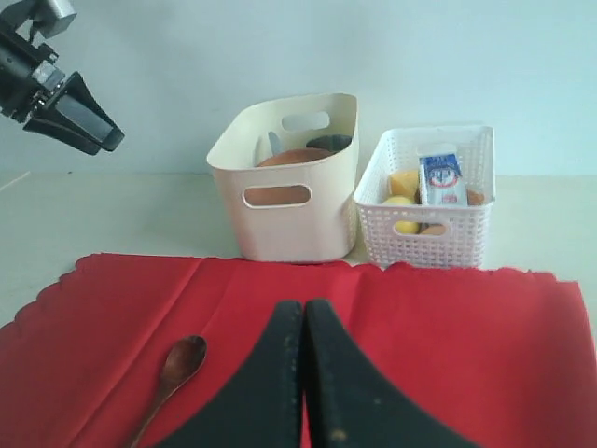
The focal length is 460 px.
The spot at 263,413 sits 0.069 m from the camera.
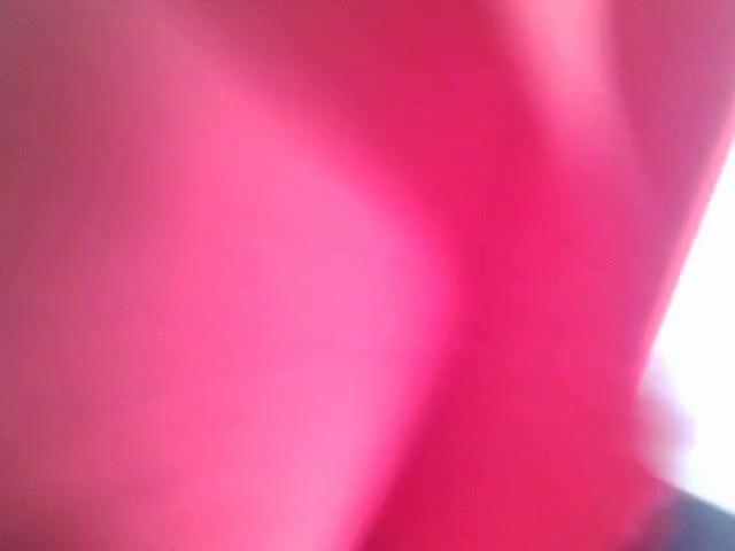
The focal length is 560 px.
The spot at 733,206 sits 0.139 m from the camera.
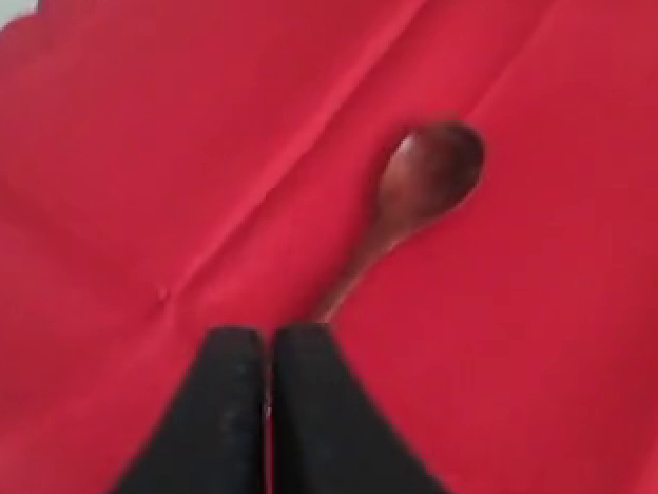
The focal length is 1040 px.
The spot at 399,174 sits 0.464 m from the camera.
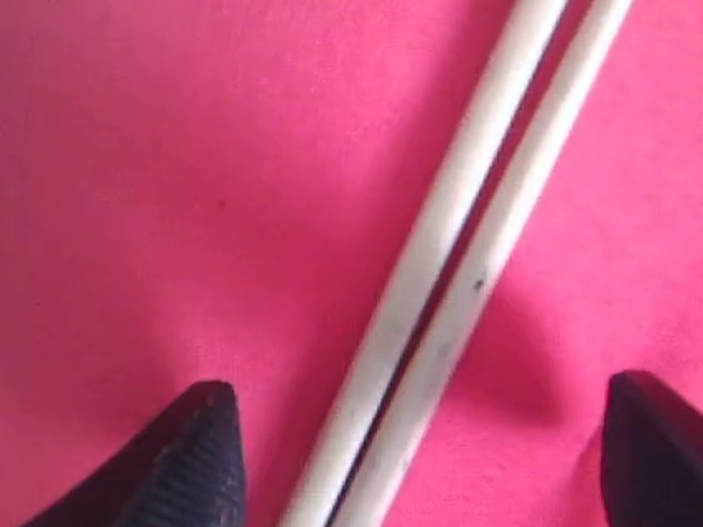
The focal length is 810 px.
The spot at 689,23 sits 0.120 m from the camera.
